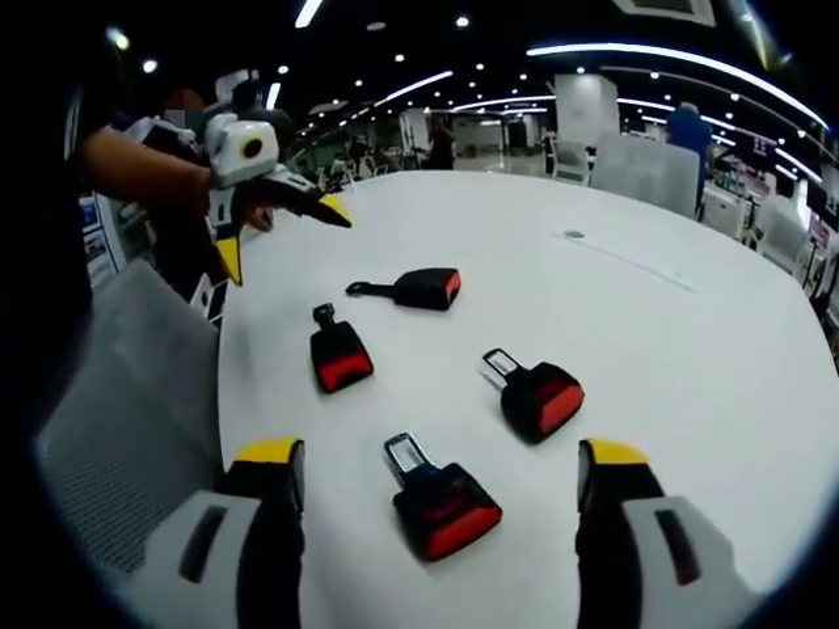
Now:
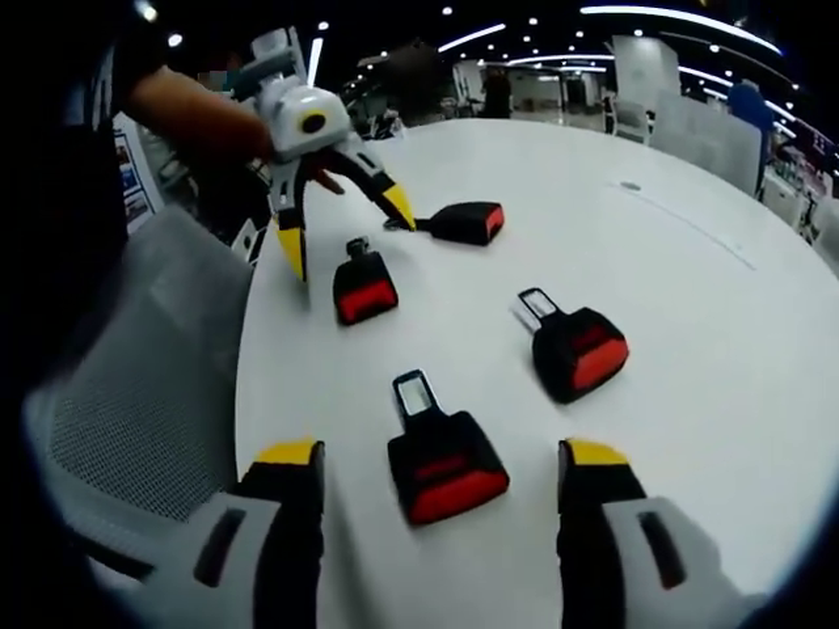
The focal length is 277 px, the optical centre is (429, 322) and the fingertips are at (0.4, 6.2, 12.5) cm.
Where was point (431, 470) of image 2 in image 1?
[436, 512]
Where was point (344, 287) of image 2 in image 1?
[322, 358]
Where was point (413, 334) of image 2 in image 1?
[392, 399]
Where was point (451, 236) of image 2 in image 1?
[413, 302]
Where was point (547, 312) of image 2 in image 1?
[510, 369]
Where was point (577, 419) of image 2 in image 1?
[545, 457]
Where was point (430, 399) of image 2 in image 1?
[421, 456]
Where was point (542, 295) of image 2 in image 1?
[503, 355]
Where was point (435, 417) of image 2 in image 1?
[429, 471]
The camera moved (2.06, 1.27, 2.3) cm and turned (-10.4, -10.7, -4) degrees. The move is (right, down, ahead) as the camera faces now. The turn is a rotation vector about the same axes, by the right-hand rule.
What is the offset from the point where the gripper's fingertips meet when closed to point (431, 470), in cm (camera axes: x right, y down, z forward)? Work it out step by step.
Same point in image 1: (436, 512)
Lens distortion: significant, but it mostly cancels in the depth
Without the rotation = (436, 512) rotated by (10.4, 10.7, 4) degrees = (475, 450)
Disparity in x = 475 − 431 = 44 px
Pixels from centre = 475 − 429 = 46 px
Depth = (focal length × move right − pixels from centre × move ahead) / disparity = (277 × 2.06 − 46 × 2.3) / 44 = (570.62 − 105.8) / 44 = 464.82 / 44 = 10.6 cm
Right of the camera ≈ 0.1 cm
Down from the camera ≈ 6.3 cm
Offset = (right, down, depth) − fingertips = (0.1, 6.3, 10.6) − (0.4, 6.2, 12.5) = (-0.3, 0.1, -1.9) cm
Is that point where the fingertips would close? yes
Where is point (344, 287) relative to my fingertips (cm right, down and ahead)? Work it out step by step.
Same point in image 1: (322, 358)
Lens distortion: small
Without the rotation = (322, 358) rotated by (10.4, 10.7, 4) degrees = (378, 301)
Disparity in x = 378 − 344 = 34 px
Pixels from centre = 378 − 429 = -51 px
Depth = (focal length × move right − pixels from centre × move ahead) / disparity = (277 × 2.06 − (-51) × 2.3) / 34 = (570.62 − (-117.3)) / 34 = 687.92 / 34 = 20.2 cm
Right of the camera ≈ -6.4 cm
Down from the camera ≈ -2.6 cm
Offset = (right, down, depth) − fingertips = (-6.4, -2.6, 20.2) − (0.4, 6.2, 12.5) = (-6.8, -8.8, 7.7) cm
Is that point where the fingertips would close? no
